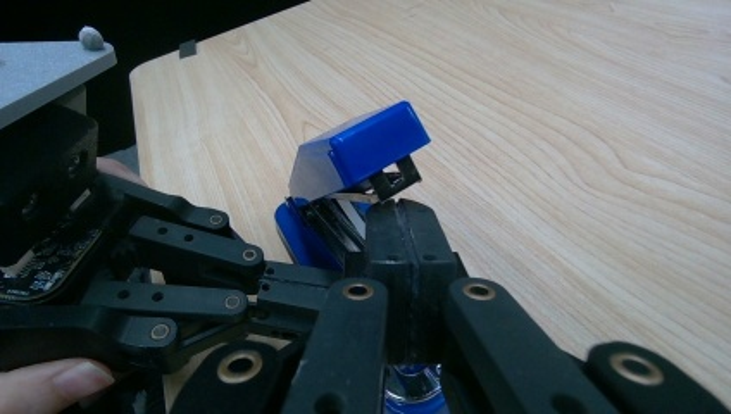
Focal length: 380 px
The distance between the lens and pixel (314, 116) is 29.5 centimetres.
Taking depth into account, the stapler near (359, 173) and pixel (28, 282) are 10.4 centimetres apart.
Relative to the camera, the stapler near (359, 173) sits at a depth of 9.0 centimetres.
The distance from the camera to pixel (428, 71) minus the distance to pixel (499, 192) comes out to 10.8 centimetres.
From the viewpoint, pixel (288, 69) is farther than pixel (28, 282) by approximately 25.5 centimetres.
The distance between the camera and pixel (640, 42) comes out to 28.1 centimetres.
